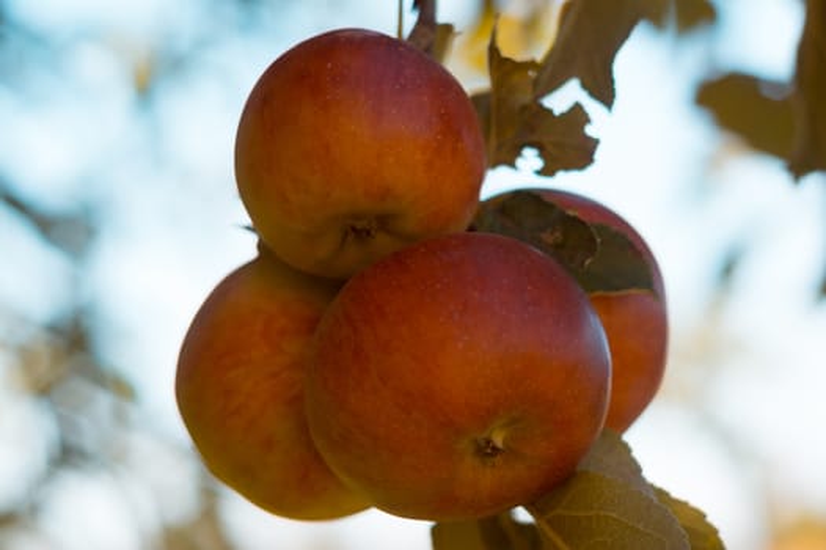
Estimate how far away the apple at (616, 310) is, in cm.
75.4
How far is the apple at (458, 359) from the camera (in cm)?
69.4
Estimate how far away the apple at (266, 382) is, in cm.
74.5
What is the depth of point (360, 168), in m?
0.719
